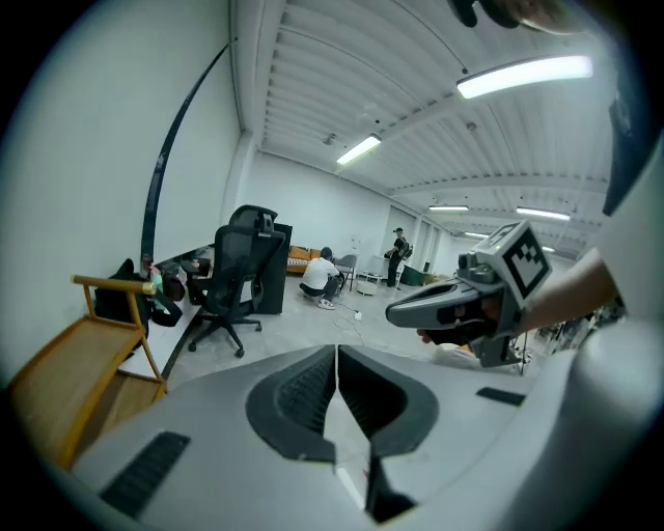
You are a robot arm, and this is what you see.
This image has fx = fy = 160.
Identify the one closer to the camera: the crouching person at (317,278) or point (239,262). point (239,262)
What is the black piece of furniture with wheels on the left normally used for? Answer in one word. Sitting
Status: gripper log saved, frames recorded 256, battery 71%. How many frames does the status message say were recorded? 256 frames
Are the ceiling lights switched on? Yes, they're lit.
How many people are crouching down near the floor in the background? One person is crouching down.
